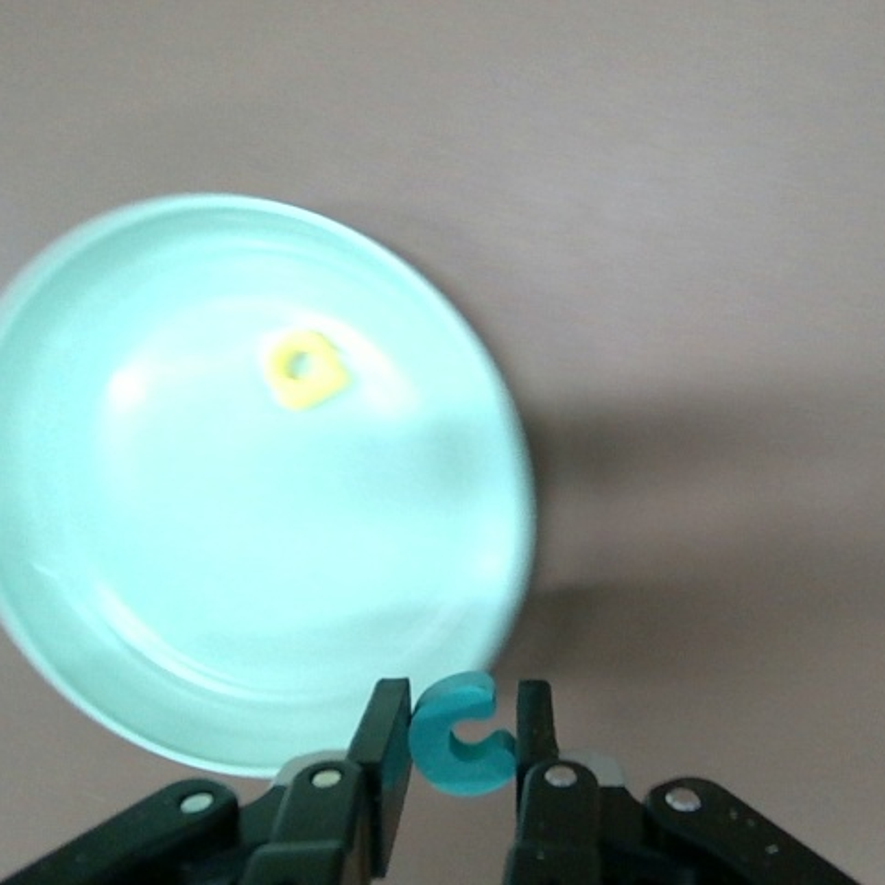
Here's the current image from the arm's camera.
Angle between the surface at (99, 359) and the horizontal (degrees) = 18
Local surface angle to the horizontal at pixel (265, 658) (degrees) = 4
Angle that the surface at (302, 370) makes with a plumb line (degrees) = 87
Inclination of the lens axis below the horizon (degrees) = 75
